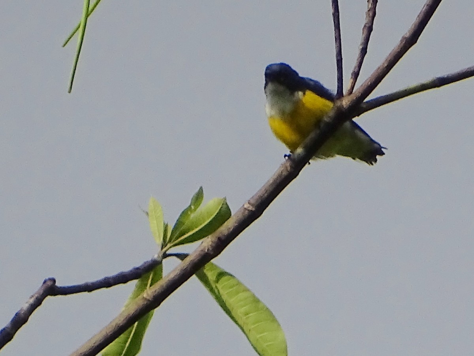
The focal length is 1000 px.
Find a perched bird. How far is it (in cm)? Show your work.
Position in the image: (306, 114)
Edges: (265, 81), (374, 162)
Size in pixels = √((374 - 265)² + (162 - 81)²) = 136 px
True size ≈ 8.3 cm
Distance = focal length · true size / size in pixels = 1000 · 8.3 / 136 = 61.0 cm
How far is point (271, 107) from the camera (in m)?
0.620
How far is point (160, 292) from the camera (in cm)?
33.2
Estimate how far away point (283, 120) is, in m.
0.597
